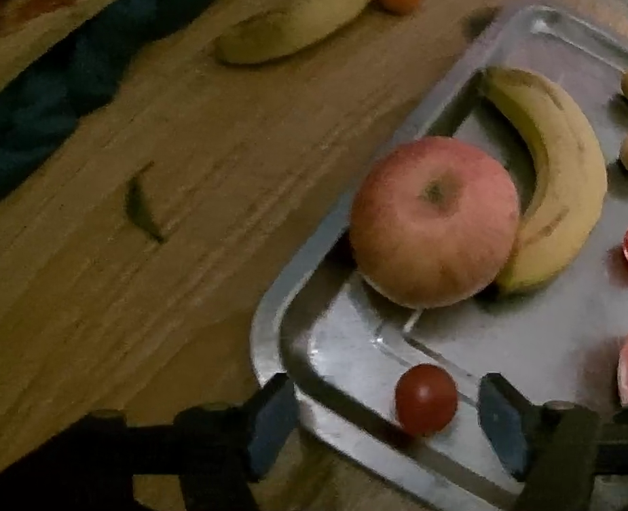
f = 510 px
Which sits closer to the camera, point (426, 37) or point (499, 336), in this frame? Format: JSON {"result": "point (499, 336)"}
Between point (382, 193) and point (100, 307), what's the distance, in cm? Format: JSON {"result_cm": 13.4}
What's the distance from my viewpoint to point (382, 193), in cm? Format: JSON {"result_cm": 17.3}
